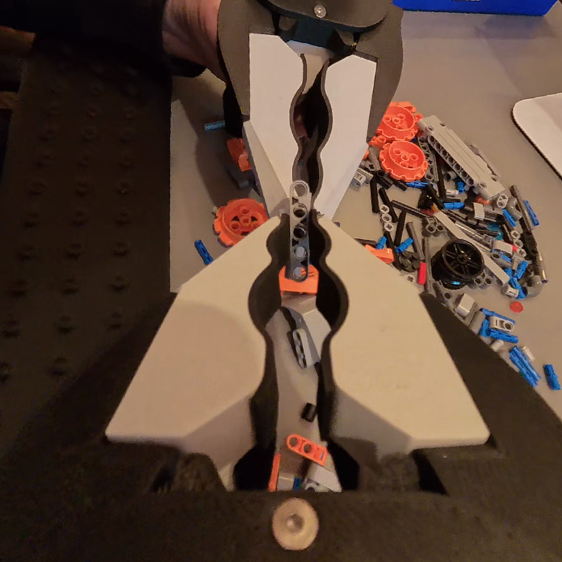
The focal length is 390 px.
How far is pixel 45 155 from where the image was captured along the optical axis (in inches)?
9.70

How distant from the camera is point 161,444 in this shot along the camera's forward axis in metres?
0.066

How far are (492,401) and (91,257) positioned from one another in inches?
8.40

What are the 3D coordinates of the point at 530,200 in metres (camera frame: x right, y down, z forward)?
(0.211, -0.069, 0.315)

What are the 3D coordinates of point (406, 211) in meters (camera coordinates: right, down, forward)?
(0.097, -0.055, 0.290)

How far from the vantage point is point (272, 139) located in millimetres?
169

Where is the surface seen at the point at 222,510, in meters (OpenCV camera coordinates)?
(-0.007, 0.029, 0.053)

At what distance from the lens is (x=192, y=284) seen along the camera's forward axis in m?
0.098

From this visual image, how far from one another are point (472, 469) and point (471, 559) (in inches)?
0.57

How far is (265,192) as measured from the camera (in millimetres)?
175

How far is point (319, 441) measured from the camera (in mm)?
216

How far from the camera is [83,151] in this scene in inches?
9.91

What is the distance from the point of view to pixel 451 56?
389 millimetres

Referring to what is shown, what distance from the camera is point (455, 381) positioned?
73mm
